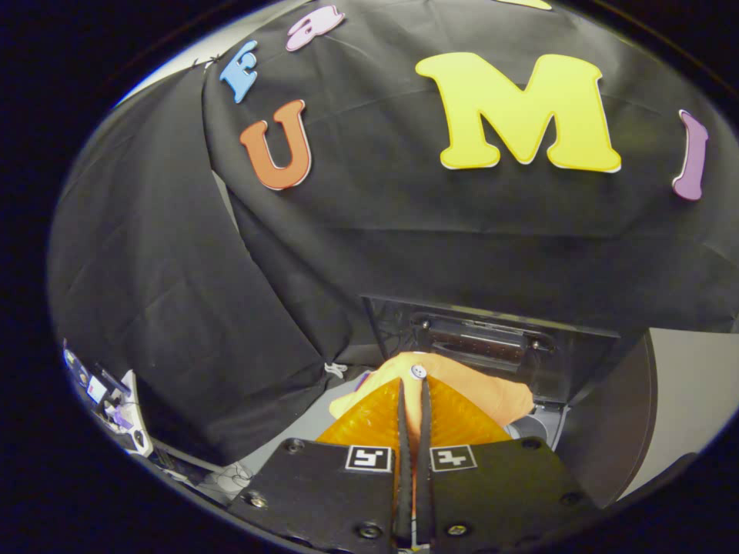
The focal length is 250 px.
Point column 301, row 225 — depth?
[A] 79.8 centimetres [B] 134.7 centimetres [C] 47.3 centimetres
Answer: [A]
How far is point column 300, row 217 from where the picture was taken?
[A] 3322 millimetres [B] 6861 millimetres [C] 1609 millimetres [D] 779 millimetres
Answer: [D]
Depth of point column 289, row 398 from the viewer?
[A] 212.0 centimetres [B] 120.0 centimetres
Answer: [B]
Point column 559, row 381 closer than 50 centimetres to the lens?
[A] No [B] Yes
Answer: [B]
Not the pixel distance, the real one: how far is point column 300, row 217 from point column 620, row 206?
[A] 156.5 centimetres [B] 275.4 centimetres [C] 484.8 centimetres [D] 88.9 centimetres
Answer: [D]
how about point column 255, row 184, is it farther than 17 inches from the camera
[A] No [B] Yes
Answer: [B]
